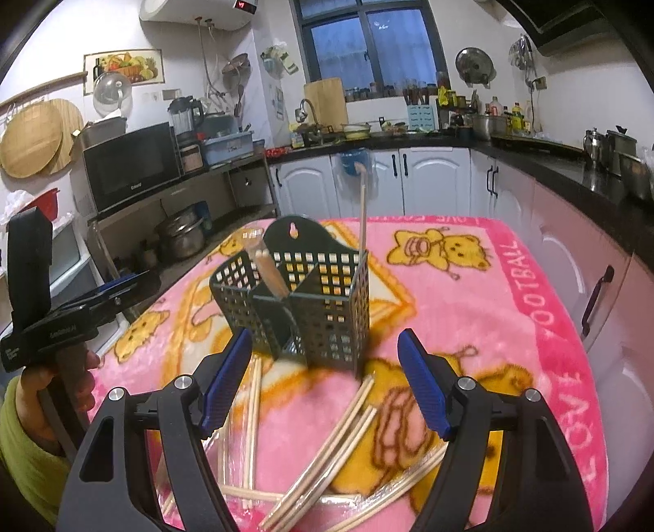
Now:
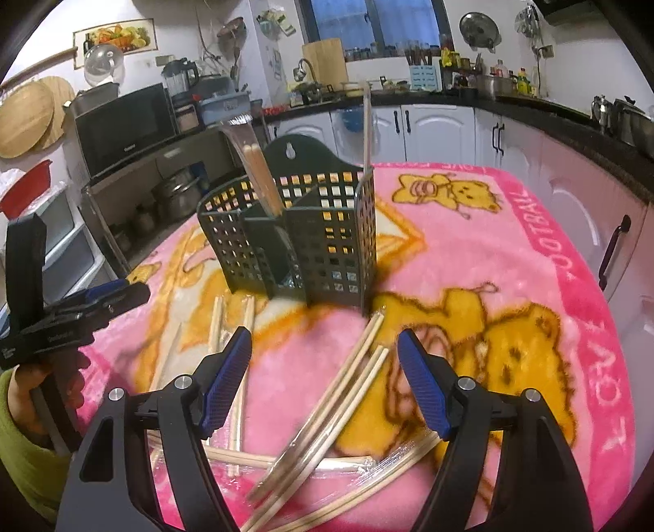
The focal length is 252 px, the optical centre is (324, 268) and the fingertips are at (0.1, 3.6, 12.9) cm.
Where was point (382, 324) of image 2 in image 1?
[372, 387]
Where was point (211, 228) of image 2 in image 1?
[222, 298]
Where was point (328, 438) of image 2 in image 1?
[326, 479]
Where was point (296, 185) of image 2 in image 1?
[300, 272]
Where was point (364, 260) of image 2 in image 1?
[357, 335]
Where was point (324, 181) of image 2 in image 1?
[324, 260]
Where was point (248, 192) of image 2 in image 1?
[257, 272]
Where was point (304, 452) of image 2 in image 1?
[306, 490]
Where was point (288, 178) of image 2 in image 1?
[291, 255]
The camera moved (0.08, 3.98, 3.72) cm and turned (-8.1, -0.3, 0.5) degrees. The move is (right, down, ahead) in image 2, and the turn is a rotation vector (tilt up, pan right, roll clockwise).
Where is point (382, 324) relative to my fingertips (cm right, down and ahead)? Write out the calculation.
Same point in image 1: (372, 387)
Lens distortion: too large to triangulate
Depth ~ 22.3 cm
Right of the camera ~ 5.3 cm
Down from the camera ~ 5.1 cm
Offset = (right, down, depth) - fingertips = (5.3, 5.1, 22.3) - (0.1, 3.6, 12.9) = (5.2, 1.5, 9.4) cm
Is that point where the fingertips would close? no
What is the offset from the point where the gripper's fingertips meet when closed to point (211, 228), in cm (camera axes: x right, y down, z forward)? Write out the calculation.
Same point in image 1: (222, 298)
Lens distortion: too large to triangulate
Depth ~ 25.0 cm
Right of the camera ~ -12.2 cm
Down from the camera ~ -4.3 cm
Offset = (right, down, depth) - fingertips = (-12.2, -4.3, 25.0) - (0.1, 3.6, 12.9) = (-12.3, -7.9, 12.1) cm
Is that point where the fingertips would close? no
